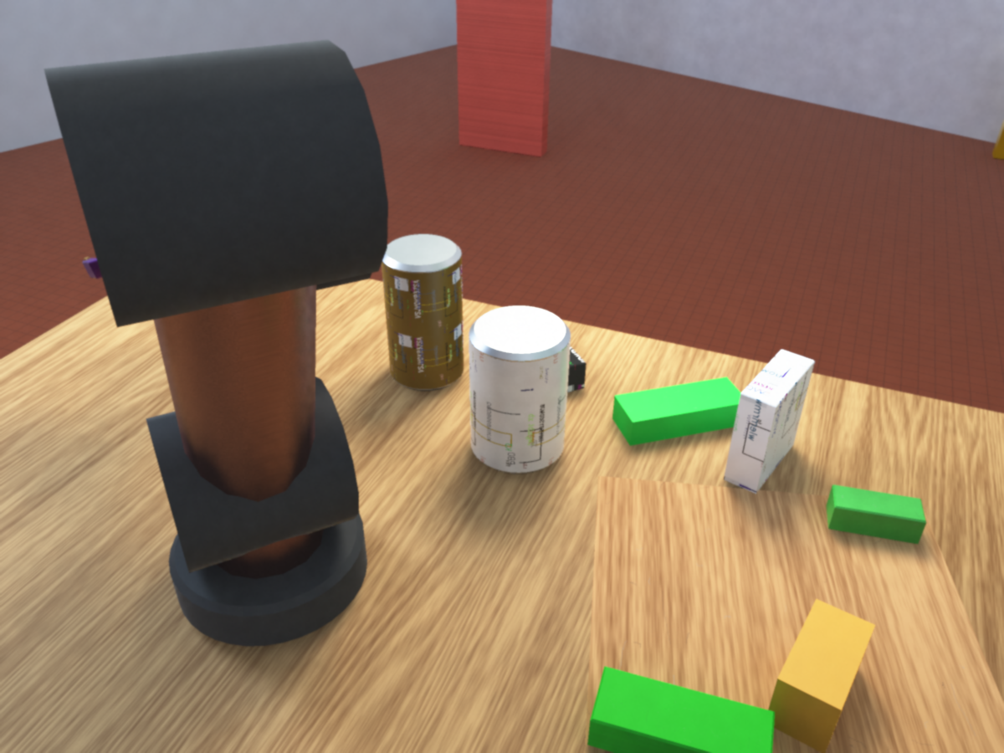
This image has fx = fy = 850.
Question: From this vantage point, how far off is the spot at pixel 361,484 in m?
Answer: 0.639 meters

Question: Straight-line distance, the spot at pixel 323,569 to the block @ 875,514 in m?
Answer: 0.373 meters

Question: how far between the spot at pixel 361,484 and the can @ 424,311
I need it in m.
Answer: 0.151 meters

